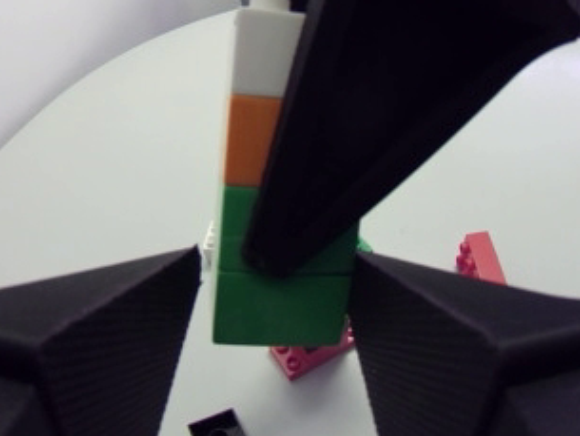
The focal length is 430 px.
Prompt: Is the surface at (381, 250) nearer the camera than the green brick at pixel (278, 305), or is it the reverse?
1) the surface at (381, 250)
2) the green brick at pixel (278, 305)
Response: 2) the green brick at pixel (278, 305)

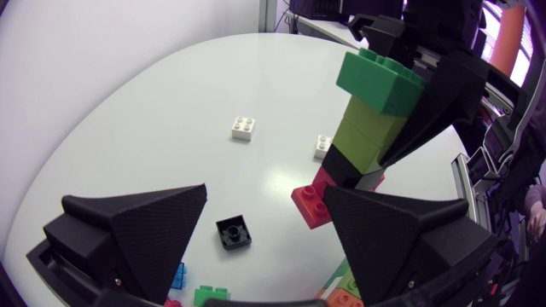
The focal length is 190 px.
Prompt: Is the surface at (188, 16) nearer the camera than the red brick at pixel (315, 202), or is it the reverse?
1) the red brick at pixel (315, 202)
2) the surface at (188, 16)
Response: 1) the red brick at pixel (315, 202)

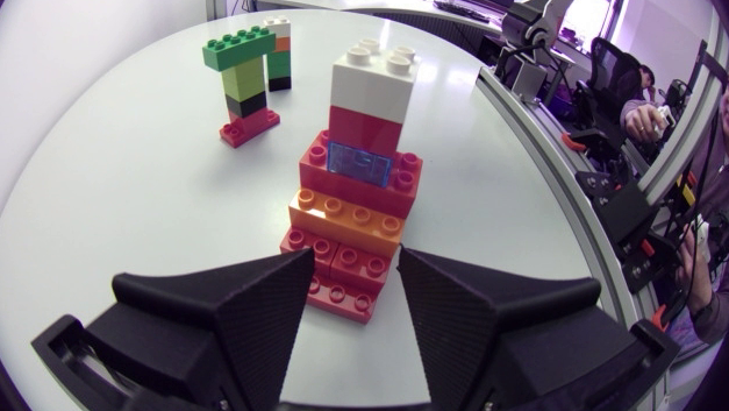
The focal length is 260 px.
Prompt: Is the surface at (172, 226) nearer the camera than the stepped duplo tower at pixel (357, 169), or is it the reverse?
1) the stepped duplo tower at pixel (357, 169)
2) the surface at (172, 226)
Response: 1) the stepped duplo tower at pixel (357, 169)

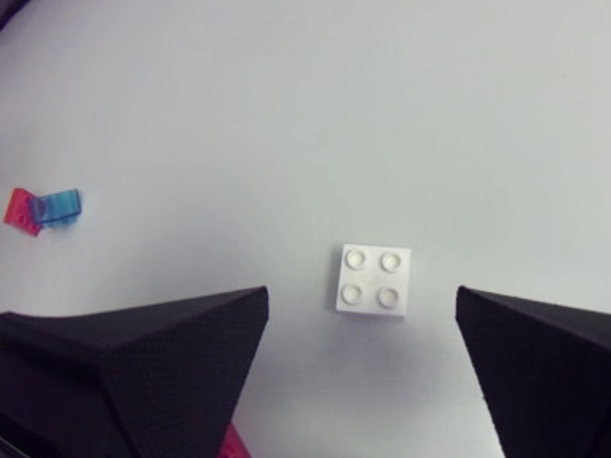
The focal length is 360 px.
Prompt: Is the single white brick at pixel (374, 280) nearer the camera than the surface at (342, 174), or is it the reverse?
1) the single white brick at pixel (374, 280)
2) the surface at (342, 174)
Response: 1) the single white brick at pixel (374, 280)

